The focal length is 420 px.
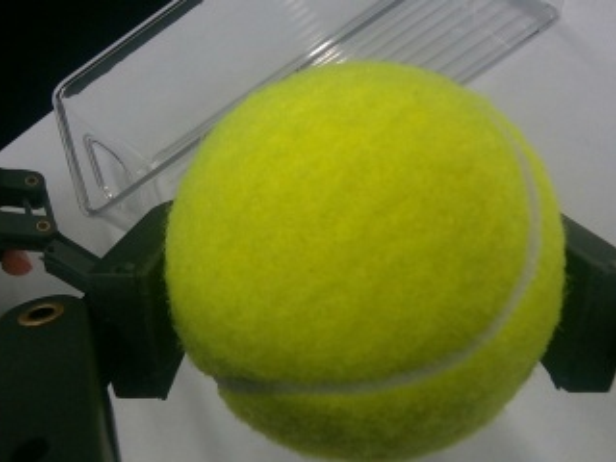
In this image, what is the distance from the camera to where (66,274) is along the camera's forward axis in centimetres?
18.4

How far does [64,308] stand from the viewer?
2.83 inches

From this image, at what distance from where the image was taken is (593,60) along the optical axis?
0.211 metres

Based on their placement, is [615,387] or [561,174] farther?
[561,174]

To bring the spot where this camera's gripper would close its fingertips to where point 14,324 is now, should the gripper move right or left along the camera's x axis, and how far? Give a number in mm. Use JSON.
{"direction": "left", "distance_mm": 59}

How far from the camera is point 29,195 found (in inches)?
7.37

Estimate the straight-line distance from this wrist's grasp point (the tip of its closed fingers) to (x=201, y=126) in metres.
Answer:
0.210

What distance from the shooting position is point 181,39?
0.824ft

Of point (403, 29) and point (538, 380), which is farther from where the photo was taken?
point (403, 29)

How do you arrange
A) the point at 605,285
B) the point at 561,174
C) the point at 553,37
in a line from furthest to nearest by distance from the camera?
the point at 553,37 → the point at 561,174 → the point at 605,285

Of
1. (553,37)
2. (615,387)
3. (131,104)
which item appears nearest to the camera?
(615,387)

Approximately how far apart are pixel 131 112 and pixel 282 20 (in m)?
0.126

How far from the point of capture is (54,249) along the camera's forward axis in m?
0.179

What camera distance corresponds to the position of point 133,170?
25.3 centimetres

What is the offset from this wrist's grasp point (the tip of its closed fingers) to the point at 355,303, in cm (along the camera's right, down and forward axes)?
(-0.5, 0.3, -5.7)

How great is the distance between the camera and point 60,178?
1.027 ft

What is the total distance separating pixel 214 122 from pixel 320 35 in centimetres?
9.3

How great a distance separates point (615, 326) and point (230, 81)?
0.891ft

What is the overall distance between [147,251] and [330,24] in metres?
0.257

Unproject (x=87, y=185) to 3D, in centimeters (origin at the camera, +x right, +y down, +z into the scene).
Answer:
(-10.0, -2.1, 19.2)

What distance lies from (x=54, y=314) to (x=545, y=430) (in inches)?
6.57

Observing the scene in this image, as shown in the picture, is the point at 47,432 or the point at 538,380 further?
the point at 538,380

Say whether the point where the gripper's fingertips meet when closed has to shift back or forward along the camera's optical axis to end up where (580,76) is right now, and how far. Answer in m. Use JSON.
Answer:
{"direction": "forward", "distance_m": 0.097}

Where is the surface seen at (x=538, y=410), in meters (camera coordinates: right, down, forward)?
(0.088, 0.069, 0.157)

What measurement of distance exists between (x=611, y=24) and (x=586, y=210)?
0.113 metres

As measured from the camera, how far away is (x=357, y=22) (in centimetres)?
27.8

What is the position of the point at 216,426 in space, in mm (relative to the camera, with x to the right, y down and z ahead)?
(-43, 92, 197)
